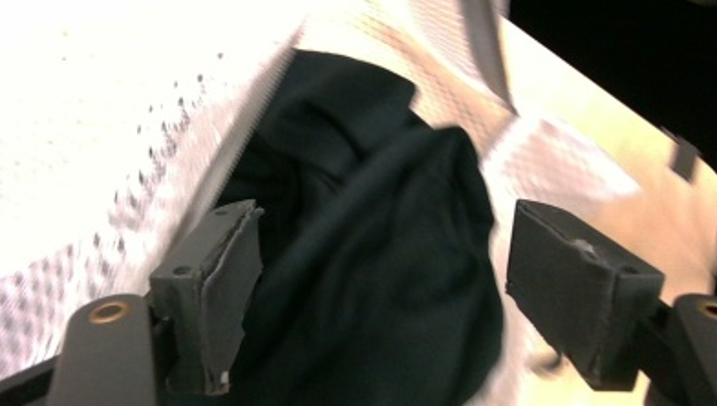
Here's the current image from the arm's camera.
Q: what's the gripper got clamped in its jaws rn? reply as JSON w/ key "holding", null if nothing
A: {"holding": null}
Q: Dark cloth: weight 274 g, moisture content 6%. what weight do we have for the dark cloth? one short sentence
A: The dark cloth weighs 274 g.
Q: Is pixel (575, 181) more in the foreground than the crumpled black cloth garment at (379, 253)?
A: No
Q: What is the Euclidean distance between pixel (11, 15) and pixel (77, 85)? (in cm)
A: About 6.2 cm
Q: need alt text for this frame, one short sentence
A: Open gripper jaws on either side of a dark crumpled cloth, with white mesh fabric around it.
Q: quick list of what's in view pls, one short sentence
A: A dark crumpled cloth, white mesh fabric, a light tan surface and two dark gripper fingers.
